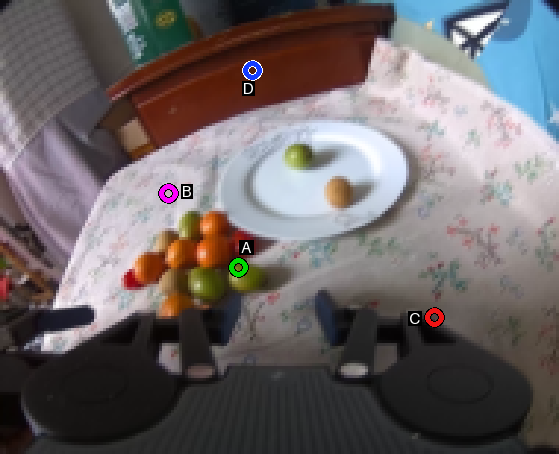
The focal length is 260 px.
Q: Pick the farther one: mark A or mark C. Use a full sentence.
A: Of mark A and mark C, the camera is farther from mark A.
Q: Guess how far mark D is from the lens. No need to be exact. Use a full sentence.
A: Measured from the camera, mark D is 35 centimeters away.
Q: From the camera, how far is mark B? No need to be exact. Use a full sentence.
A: The camera is separated from mark B by 34 centimeters.
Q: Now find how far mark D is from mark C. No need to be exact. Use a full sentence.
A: The direct distance between mark C and mark D works out to 40 centimeters.
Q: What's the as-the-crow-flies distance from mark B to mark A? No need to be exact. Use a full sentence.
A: The actual distance between mark B and mark A is close to 20 centimeters.
